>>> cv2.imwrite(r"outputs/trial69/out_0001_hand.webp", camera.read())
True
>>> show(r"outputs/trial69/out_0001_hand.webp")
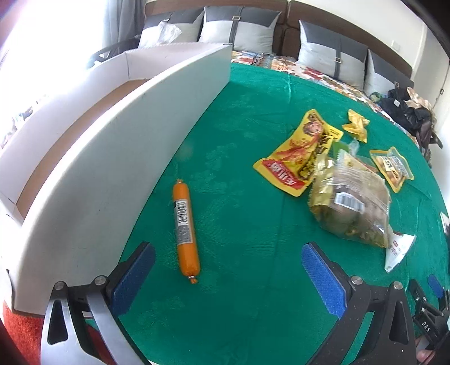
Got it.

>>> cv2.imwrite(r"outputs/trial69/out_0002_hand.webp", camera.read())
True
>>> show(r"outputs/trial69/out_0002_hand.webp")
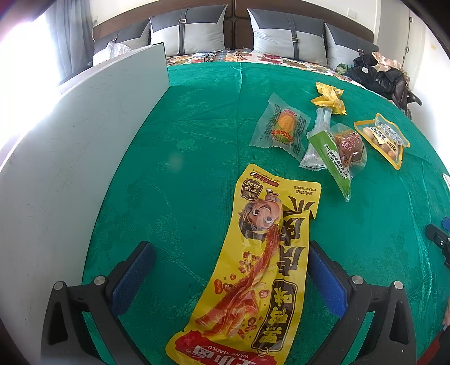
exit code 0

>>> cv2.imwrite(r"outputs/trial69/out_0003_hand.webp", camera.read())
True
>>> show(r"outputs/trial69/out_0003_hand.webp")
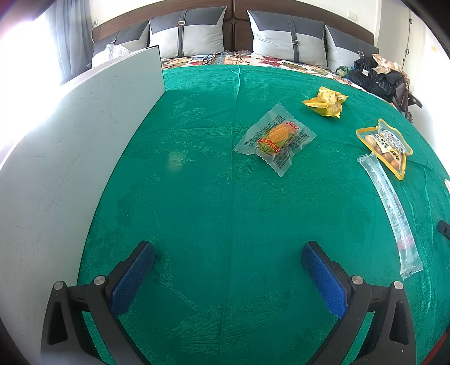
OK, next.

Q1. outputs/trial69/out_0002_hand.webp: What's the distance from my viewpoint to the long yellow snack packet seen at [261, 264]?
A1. 9.3 cm

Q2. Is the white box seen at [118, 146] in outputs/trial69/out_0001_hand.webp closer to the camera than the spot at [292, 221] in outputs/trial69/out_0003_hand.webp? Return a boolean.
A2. True

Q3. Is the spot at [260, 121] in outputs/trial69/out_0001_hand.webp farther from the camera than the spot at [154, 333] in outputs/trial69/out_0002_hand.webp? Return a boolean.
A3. True

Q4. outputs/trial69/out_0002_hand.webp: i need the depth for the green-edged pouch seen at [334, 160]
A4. 13.1 cm

